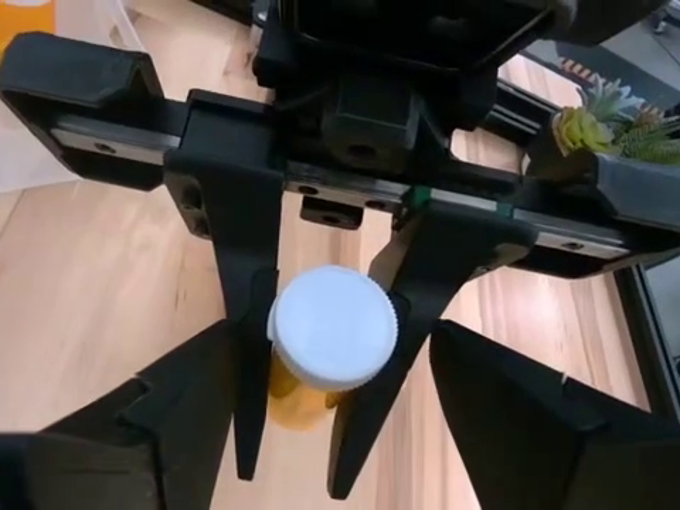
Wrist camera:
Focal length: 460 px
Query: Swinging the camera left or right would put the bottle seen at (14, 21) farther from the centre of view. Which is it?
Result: Right.
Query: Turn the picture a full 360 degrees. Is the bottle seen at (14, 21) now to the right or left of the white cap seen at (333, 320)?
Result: Left.
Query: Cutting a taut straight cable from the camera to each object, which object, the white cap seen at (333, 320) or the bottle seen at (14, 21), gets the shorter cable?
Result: The white cap.
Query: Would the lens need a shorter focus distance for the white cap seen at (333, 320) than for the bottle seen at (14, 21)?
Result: Yes.
